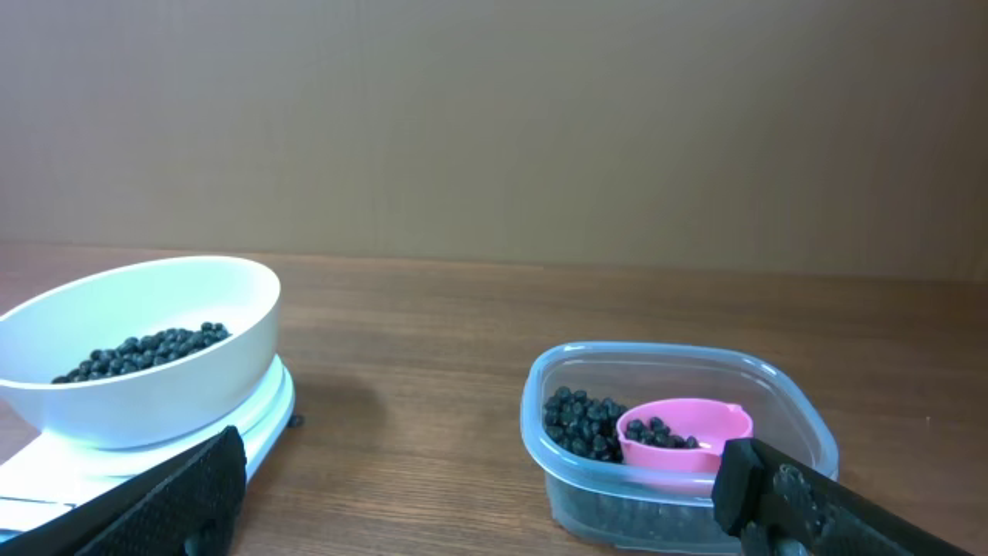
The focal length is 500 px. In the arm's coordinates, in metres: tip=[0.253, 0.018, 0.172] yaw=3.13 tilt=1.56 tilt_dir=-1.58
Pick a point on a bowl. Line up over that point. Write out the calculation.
Bowl: at (139, 348)
Where the gripper would land: below the image
Error right in the image ≈ -0.250 m
Error up in the image ≈ 0.222 m
Image right, in the arm's axes = (cos(yaw), sin(yaw)) = (cos(3.13), sin(3.13)) = (-1.000, 0.012)
Image up, in the arm's axes = (-sin(yaw), cos(yaw)) = (-0.012, -1.000)
Move = error right * image right + error up * image up = -0.250 * (-1.000, 0.012) + 0.222 * (-0.012, -1.000) = (0.247, -0.225) m
New position = tip + move = (0.253, 0.018) + (0.247, -0.225) = (0.500, -0.207) m
Length of the move = sqrt(0.247^2 + (-0.225)^2) = 0.334 m
Lined up before moving (within 0.02 m)? 0.334 >= 0.02, so no
